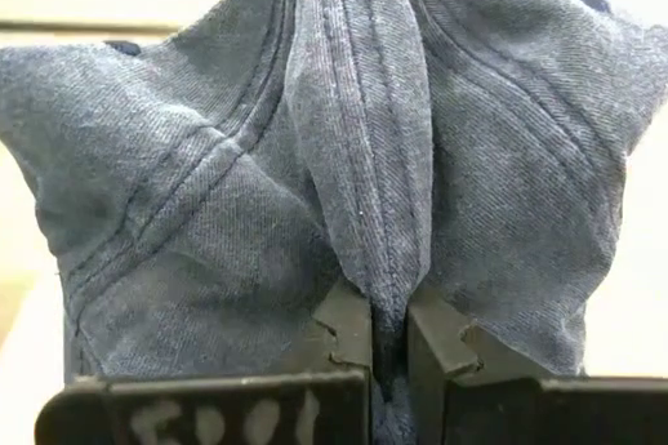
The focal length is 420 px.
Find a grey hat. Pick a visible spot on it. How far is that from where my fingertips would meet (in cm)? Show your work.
Where the fingertips would meet: pixel (385, 290), depth: about 11.0 cm
Grey hat: pixel (375, 133), depth: about 9.5 cm
Forward = object depth - fingertip depth = 9.5 - 11.0 = -1.5 cm
Right of the fingertips: about -0.3 cm
Down from the fingertips: about -3.8 cm
Straight-line distance = sqrt(forward^2 + right^2 + down^2) = sqrt((-1.5)^2 + (-0.3)^2 + (-3.8)^2) = 4.1 cm
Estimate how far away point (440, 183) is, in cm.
11.2
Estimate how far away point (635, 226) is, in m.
0.395
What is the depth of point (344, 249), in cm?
9.4
